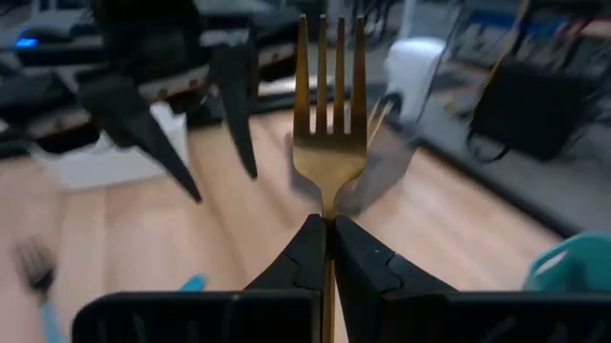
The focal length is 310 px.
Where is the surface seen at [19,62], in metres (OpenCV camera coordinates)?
(-0.739, -0.290, 0.798)

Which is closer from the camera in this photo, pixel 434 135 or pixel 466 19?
pixel 434 135

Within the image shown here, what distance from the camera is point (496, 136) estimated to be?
213.8cm

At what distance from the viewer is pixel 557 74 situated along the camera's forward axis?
1.86 metres

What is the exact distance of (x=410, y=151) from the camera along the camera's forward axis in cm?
47.3

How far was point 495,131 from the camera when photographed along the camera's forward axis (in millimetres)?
2137

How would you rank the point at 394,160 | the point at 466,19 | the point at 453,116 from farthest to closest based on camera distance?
the point at 466,19
the point at 453,116
the point at 394,160

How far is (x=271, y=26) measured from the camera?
0.20m

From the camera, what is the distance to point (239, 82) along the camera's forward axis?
0.616ft

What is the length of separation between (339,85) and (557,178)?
240.5 cm

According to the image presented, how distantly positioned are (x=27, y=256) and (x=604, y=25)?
9.641 feet

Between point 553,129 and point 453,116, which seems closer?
point 553,129

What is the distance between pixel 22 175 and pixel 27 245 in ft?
0.55

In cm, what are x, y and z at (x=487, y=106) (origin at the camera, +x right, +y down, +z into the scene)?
(129.7, -47.4, 215.9)

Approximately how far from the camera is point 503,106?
6.803ft

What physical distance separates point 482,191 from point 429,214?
0.12 meters

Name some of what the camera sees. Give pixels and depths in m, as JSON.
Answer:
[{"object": "all-gold fork", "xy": [329, 160], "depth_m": 0.102}]

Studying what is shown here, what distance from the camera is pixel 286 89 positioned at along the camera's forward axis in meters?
0.76
